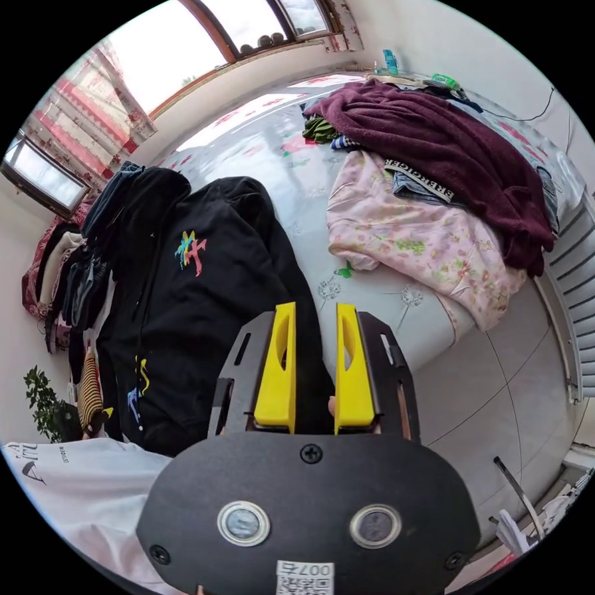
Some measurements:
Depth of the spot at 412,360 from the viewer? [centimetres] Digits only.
21.0

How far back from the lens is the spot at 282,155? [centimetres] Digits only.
43.9

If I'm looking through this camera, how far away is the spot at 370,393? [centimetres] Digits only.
6.3

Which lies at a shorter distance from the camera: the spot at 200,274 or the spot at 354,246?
spot at 354,246

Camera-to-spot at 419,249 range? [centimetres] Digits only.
23.5

